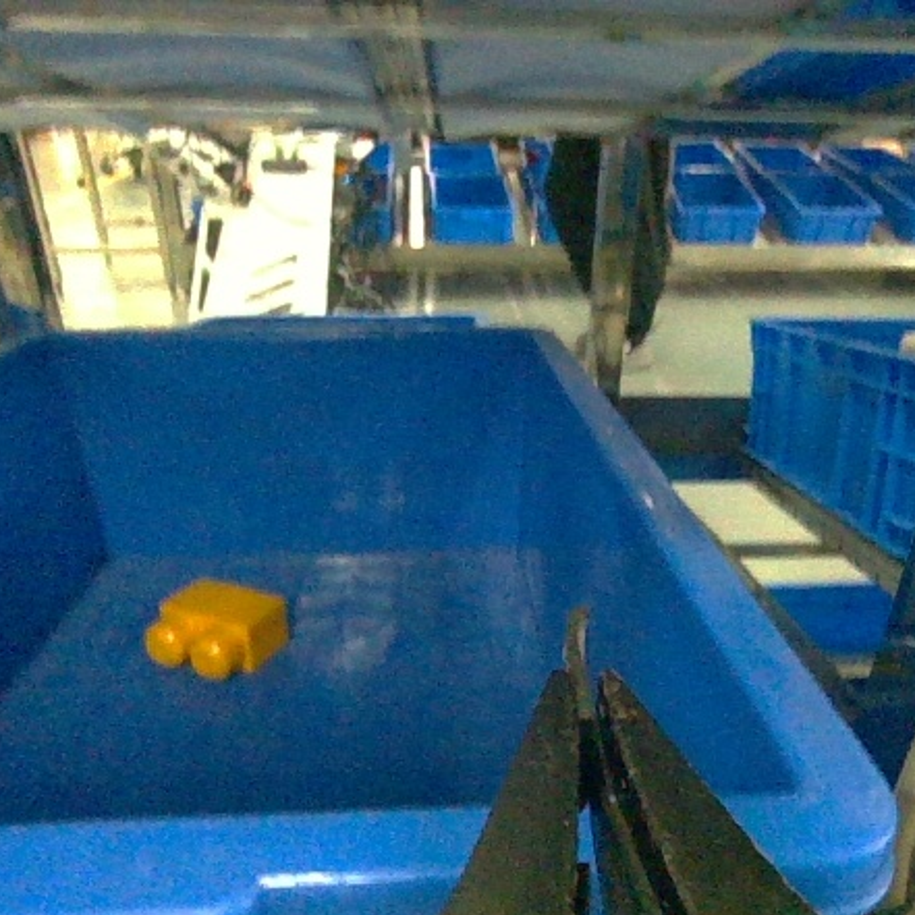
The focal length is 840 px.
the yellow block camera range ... 19.1 in
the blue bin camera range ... 5.3 in
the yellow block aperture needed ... 2.8 in
